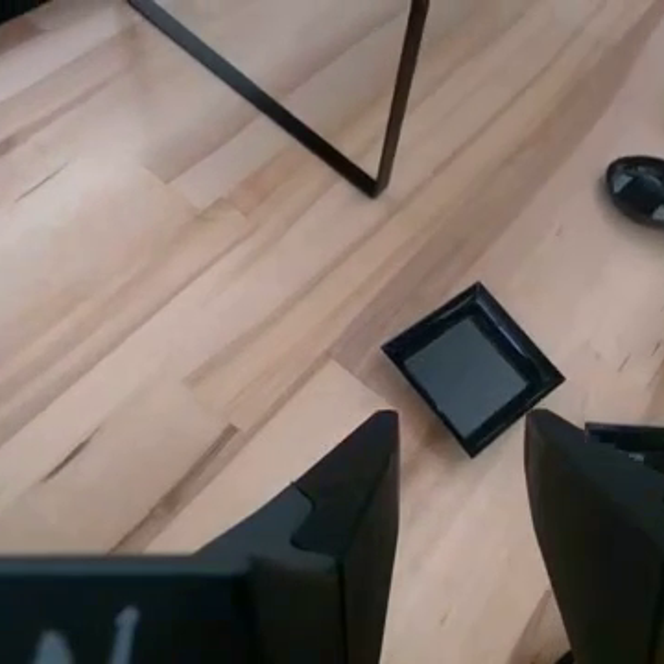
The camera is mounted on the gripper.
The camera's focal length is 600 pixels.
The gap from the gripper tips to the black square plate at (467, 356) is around 17.0 cm.
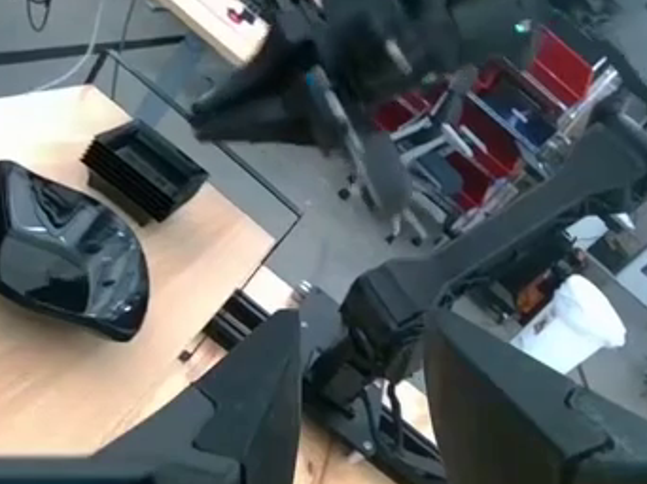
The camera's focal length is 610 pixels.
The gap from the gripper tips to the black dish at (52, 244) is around 20.9 cm.
